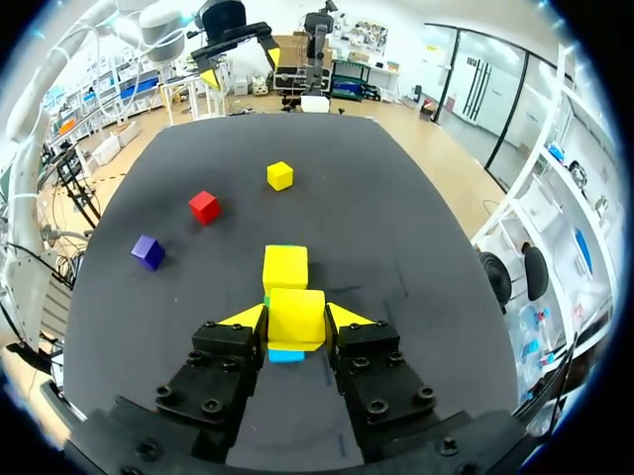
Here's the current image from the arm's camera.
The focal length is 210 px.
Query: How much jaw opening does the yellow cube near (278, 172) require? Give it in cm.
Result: 3.9 centimeters
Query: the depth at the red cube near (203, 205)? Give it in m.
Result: 0.255 meters
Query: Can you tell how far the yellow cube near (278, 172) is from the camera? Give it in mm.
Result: 308 millimeters
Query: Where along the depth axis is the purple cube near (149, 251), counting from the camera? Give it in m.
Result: 0.204 meters
